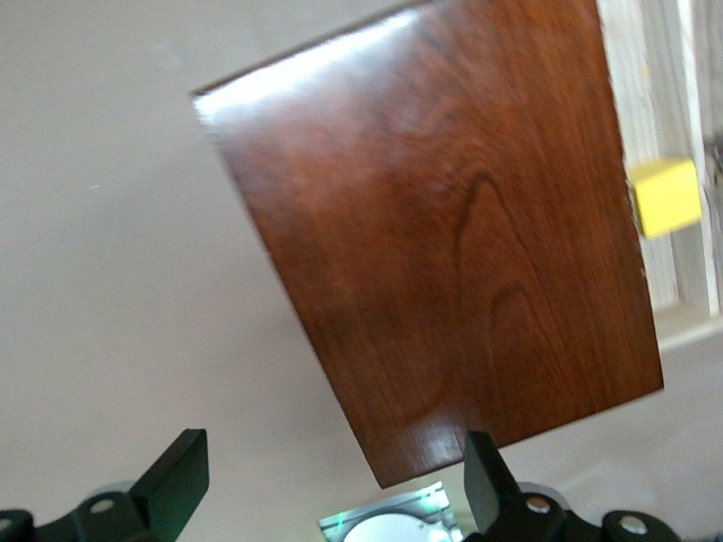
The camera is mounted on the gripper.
I'd like the distance from the camera to the surface at (377, 391). I need it in millimeters. Just the number. Answer: 346
Depth of the surface at (568, 475) from the viewer, in millimeters? Just the number. Answer: 653
In this picture, how far from the camera is the surface at (507, 180), in millimeters? Just the number. Answer: 299
